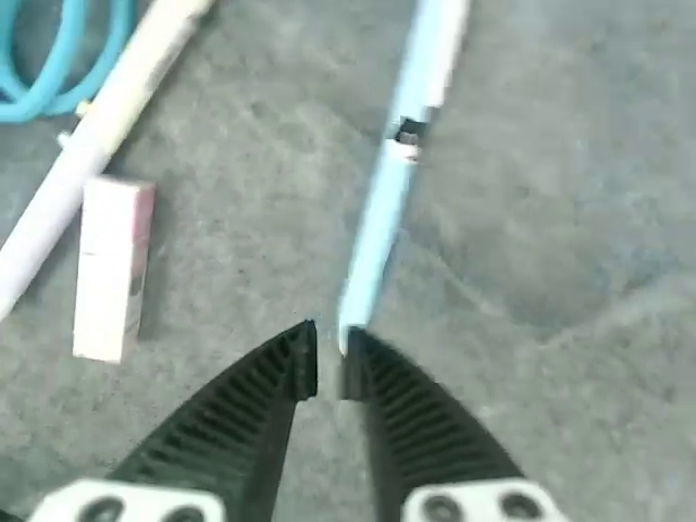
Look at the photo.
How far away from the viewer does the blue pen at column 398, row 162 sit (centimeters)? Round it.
I'd estimate 16 centimeters.
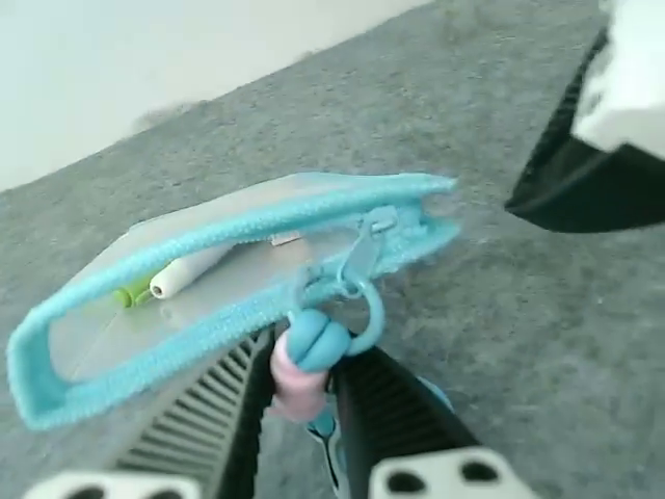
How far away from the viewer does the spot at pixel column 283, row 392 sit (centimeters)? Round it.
I'd estimate 11 centimeters.
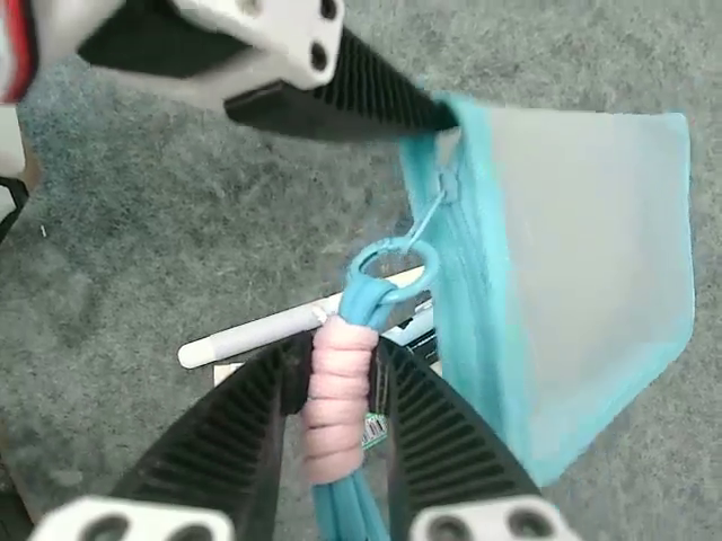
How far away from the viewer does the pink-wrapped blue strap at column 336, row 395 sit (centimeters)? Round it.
I'd estimate 12 centimeters.
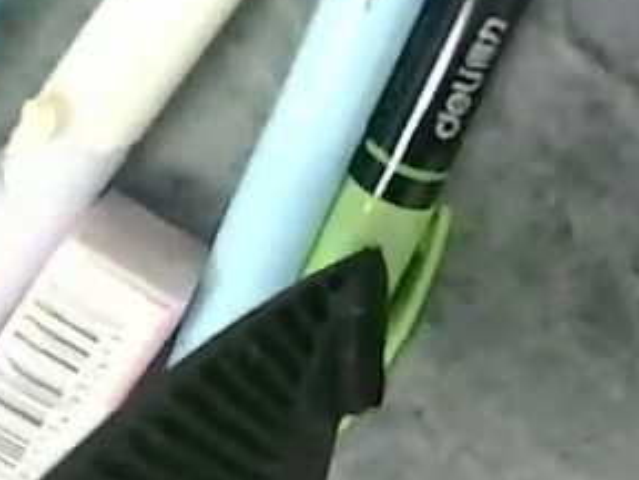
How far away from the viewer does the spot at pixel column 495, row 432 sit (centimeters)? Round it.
I'd estimate 14 centimeters.
